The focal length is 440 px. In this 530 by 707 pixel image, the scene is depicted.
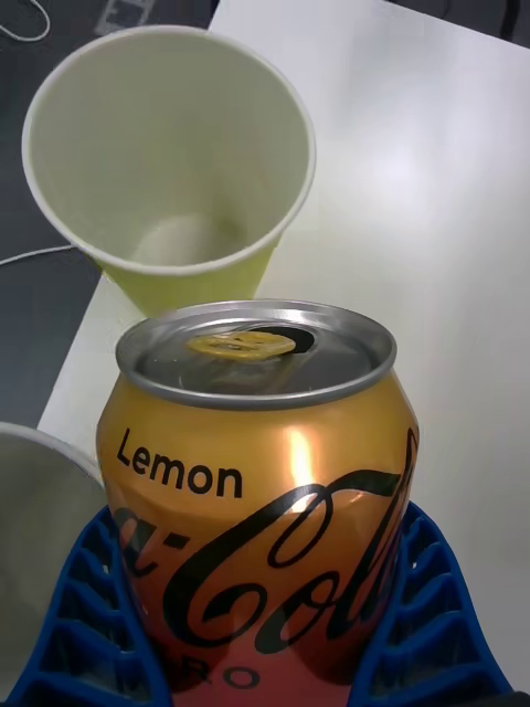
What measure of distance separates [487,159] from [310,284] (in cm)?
34.4

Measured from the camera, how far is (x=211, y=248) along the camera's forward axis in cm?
53.2

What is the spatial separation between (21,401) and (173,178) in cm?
98.5

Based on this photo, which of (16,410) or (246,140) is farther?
(16,410)

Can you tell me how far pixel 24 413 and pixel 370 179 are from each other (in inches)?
42.70

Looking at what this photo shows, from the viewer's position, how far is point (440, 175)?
0.618m

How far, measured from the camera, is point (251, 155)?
41.6 centimetres

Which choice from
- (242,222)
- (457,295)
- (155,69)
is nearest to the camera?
(155,69)

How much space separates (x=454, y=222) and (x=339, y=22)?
37.6cm

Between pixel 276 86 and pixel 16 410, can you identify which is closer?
pixel 276 86

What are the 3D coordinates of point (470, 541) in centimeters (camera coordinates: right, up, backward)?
(23.7, -21.3, -49.3)

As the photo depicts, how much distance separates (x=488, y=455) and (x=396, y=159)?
420mm

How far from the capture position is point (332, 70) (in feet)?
2.126

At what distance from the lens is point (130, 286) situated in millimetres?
344

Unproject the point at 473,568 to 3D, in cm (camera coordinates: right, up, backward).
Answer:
(23.7, -24.0, -48.6)

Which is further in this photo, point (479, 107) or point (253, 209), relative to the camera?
point (479, 107)

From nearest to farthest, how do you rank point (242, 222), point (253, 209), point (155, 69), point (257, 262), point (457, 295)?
point (257, 262), point (155, 69), point (253, 209), point (242, 222), point (457, 295)

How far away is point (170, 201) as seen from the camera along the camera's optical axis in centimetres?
50.8

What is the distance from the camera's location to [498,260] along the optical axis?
1.939ft

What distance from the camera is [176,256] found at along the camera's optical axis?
52.8 cm

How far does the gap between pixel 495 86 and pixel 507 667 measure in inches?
31.19

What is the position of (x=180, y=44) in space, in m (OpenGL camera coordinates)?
(-0.066, 0.246, -0.340)

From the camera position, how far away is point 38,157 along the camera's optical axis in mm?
305
